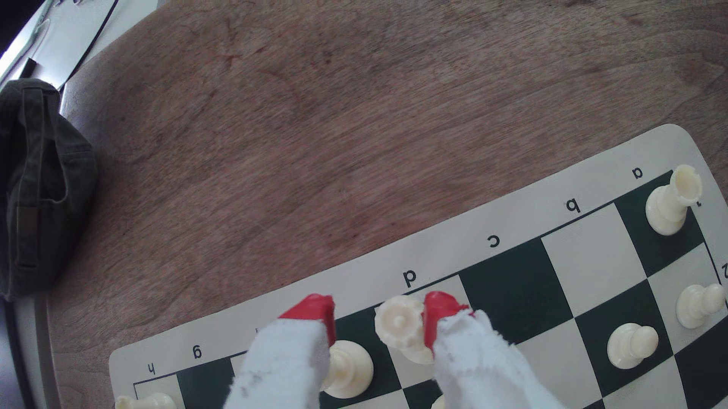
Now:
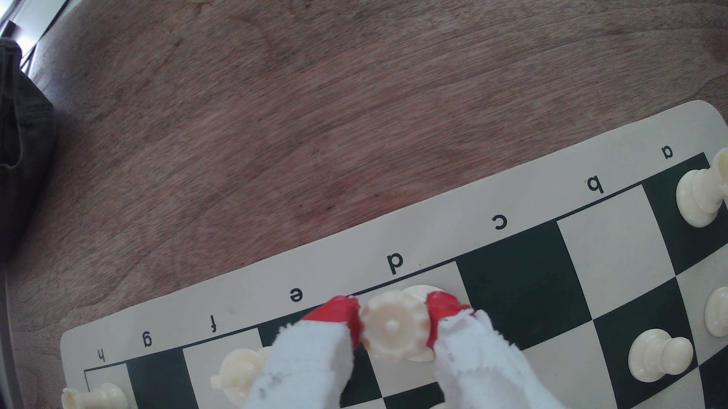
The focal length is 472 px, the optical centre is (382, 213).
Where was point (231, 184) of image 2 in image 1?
[270, 218]
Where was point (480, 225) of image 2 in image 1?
[476, 244]
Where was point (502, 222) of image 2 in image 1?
[495, 241]
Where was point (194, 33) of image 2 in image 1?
[227, 85]
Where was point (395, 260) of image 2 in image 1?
[409, 276]
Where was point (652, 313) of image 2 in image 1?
[627, 310]
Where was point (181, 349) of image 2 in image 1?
[229, 358]
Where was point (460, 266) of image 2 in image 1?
[462, 278]
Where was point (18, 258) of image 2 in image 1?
[61, 285]
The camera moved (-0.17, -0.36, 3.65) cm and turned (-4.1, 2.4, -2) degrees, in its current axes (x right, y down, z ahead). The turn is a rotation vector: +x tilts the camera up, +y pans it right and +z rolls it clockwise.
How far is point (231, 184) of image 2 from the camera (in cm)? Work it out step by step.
Same point in image 1: (270, 218)
Lens distortion: too large to triangulate
Estimated depth ≈ 17.9 cm
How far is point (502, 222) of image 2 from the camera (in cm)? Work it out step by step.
Same point in image 1: (495, 241)
Lens distortion: small
Without the rotation = (495, 241) rotated by (4.1, -2.4, 2) degrees = (474, 211)
Disparity in x = 474 − 502 = -28 px
Pixels from centre = 474 − 382 = 92 px
Depth = (focal length × move right − pixels from centre × move ahead) ÷ disparity = (472 × (-0.17) − 92 × 3.65) ÷ (-28) = (-80.24 − 335.8) ÷ (-28) = -416.04 ÷ (-28) = 14.9 cm
